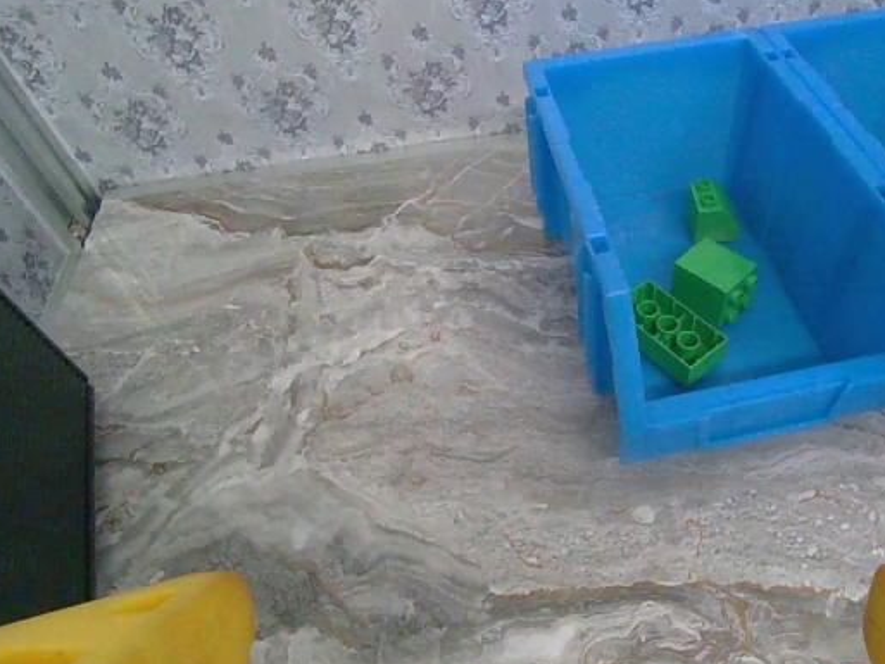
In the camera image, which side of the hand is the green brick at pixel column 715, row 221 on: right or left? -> Right.
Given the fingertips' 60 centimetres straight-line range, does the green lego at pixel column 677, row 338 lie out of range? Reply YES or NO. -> NO.
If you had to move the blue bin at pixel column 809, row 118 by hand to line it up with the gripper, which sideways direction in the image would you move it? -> Left.
